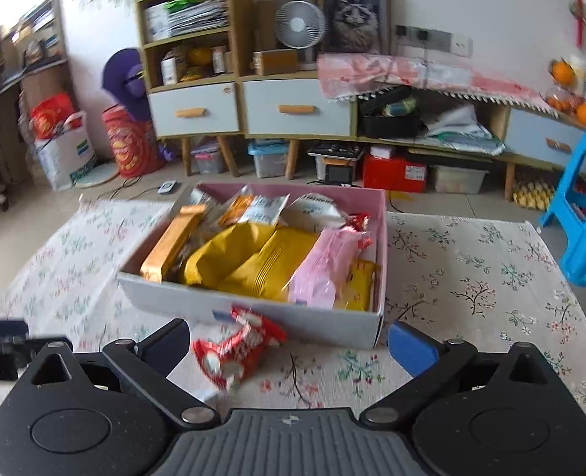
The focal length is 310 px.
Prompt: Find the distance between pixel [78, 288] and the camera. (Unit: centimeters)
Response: I'd estimate 33.0 cm.

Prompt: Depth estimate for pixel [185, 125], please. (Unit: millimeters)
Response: It's roughly 1107 mm from the lens.

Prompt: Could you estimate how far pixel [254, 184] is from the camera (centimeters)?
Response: Pixel [254, 184] sits about 40.6 cm away.

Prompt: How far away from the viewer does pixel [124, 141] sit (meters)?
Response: 1.248 m.

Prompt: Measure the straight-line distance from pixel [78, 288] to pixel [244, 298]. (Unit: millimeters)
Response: Just about 251 mm.

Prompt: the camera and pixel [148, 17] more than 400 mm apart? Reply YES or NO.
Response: YES

